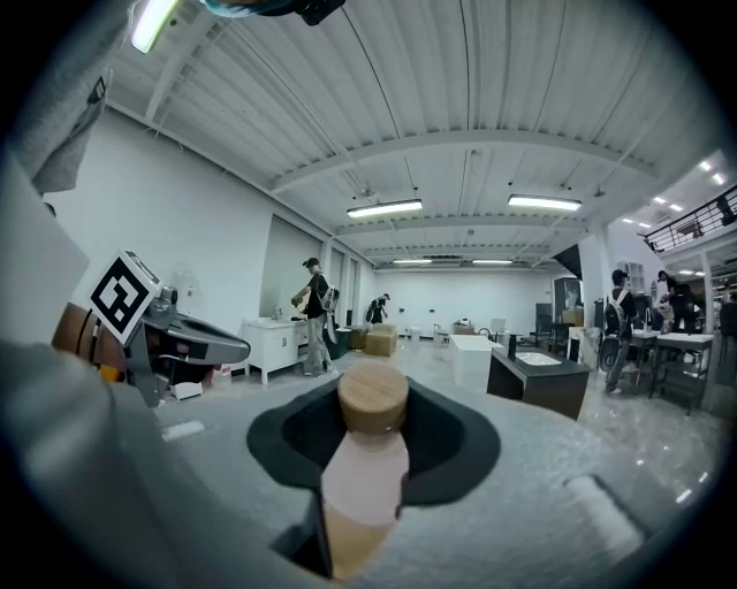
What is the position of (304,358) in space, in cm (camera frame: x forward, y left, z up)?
(268.8, 115.4, -116.9)

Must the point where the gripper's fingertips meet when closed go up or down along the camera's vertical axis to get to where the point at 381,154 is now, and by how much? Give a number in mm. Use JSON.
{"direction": "up", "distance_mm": 1514}

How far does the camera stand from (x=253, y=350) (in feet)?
6.681

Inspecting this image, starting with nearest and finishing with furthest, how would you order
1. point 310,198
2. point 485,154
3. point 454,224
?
1. point 485,154
2. point 310,198
3. point 454,224

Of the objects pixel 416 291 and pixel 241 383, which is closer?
pixel 241 383

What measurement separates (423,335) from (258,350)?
15.853 ft

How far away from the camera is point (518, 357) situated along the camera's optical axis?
1.110 metres

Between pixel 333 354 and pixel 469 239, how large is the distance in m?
4.366

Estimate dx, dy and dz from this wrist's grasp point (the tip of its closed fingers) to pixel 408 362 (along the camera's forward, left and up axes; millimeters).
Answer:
(3346, -730, -1509)

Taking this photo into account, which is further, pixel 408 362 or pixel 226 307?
pixel 408 362

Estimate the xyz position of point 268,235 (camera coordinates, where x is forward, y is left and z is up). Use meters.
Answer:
(2.653, 1.790, 0.913)

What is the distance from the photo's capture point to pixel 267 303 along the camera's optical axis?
2.651 metres

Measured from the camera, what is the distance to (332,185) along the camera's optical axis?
250.5cm

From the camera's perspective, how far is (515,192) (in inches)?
83.28

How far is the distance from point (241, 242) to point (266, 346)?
1.509m

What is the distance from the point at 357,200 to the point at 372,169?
0.837m

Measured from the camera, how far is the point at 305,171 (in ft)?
6.606

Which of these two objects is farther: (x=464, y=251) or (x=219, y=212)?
(x=464, y=251)

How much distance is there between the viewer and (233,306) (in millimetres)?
2002

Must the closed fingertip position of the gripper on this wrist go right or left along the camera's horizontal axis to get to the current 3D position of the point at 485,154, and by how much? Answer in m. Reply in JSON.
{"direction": "right", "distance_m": 1.365}

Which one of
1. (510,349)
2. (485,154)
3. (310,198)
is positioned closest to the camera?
(510,349)

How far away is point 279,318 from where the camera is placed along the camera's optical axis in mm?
2661

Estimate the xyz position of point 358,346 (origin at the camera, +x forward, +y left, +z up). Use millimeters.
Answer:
(4296, 380, -1485)

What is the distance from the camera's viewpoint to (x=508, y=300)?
477.1 cm

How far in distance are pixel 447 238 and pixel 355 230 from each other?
7.939 feet

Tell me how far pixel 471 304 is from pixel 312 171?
542.6 cm

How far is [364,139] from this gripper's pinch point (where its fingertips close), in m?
2.339
